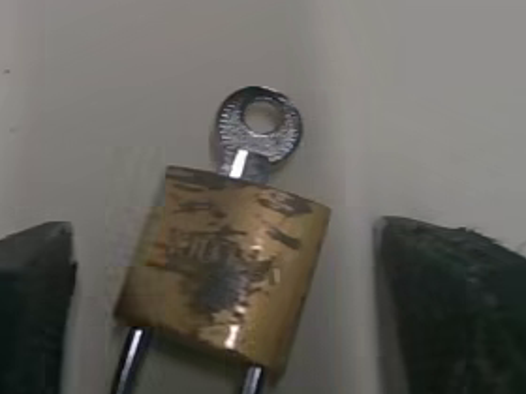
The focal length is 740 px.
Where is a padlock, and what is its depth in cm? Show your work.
Pixel: (230, 242)
Opposite edges: (132, 263), (298, 318)
Size in the image = √((298 − 132)² + (318 − 263)²) = 175 px
Actual size ≈ 2.2 cm
Depth = focal length × actual size / size in the image = 740 × 2.2 / 175 = 9.3 cm
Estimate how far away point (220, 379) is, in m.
0.100
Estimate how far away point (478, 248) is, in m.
0.093
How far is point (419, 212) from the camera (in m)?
0.106
